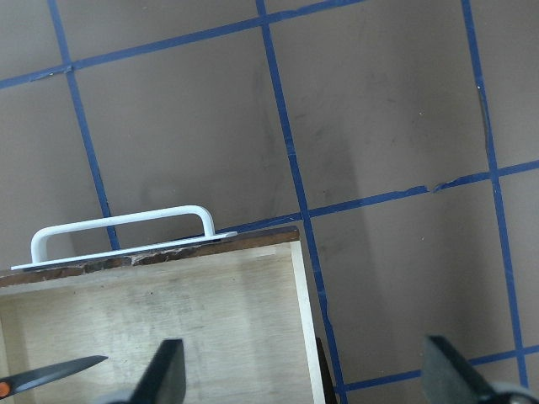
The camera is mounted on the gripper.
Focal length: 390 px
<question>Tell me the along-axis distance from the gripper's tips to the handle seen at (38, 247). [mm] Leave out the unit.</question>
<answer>181</answer>
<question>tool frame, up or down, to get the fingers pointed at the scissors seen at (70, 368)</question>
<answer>down</answer>
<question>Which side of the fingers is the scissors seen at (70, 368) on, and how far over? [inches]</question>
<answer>left: 6.6</answer>
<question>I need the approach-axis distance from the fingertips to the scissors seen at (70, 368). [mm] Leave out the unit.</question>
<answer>133</answer>
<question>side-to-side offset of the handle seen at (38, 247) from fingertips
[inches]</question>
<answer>left: 8.5</answer>
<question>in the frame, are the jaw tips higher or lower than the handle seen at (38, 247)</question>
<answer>lower</answer>
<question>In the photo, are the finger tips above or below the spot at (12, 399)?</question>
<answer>above</answer>
